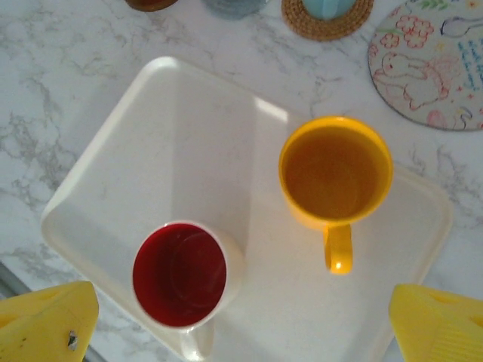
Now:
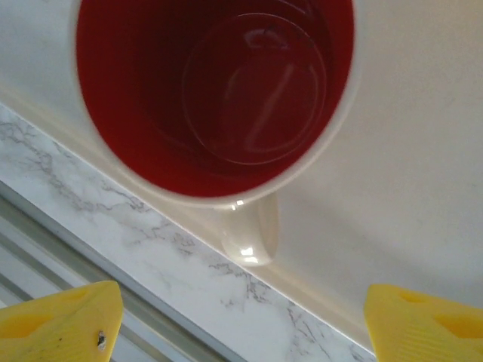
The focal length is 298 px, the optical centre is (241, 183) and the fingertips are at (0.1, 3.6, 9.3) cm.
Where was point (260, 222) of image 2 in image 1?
[198, 339]
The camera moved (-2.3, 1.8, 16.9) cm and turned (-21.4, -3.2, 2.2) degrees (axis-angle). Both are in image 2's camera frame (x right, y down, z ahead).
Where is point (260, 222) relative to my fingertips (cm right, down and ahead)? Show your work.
In image 1: (198, 339)
Lens distortion: small
With the camera's turn undone = (198, 339) rotated by (21.4, 3.2, -2.2) degrees = (222, 216)
Disparity in x = 222 - 260 = -38 px
Pixels from centre = 222 - 241 = -19 px
Depth = (focal length * move right - pixels from centre * move ahead) / disparity = (298 * (-2.3) - (-19) * 16.9) / (-38) = (-685.4 - (-321.1)) / (-38) = -364.3 / (-38) = 9.6 cm
Right of the camera = (x - centre x) * depth / focal length = (260 - 241) * 9.6 / 298 = 0.6 cm
Down from the camera = (y - centre y) * depth / focal length = (222 - 183) * 9.6 / 298 = 1.3 cm
Offset = (right, down, depth) - fingertips = (0.6, 1.3, 9.6) - (0.1, 3.6, 9.3) = (0.5, -2.3, 0.3) cm
Between the fingers? no
